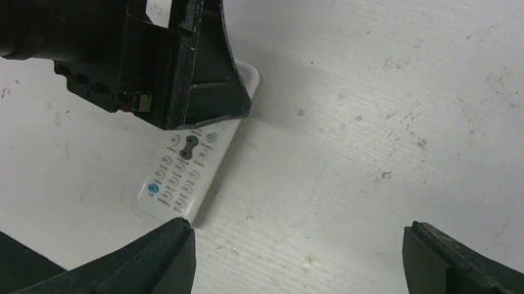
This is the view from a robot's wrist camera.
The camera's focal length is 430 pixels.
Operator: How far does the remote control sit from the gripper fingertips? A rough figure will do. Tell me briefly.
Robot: About 183 mm.
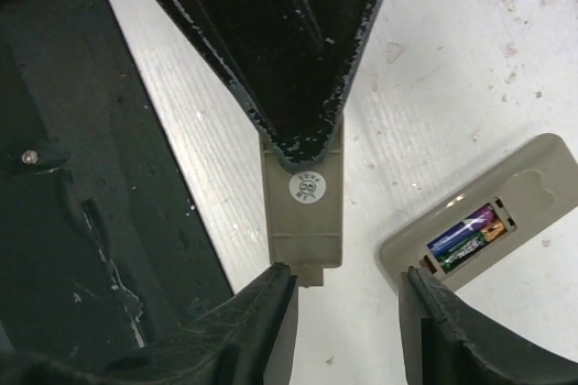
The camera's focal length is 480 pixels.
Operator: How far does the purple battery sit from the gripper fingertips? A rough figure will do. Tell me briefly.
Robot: About 152 mm.
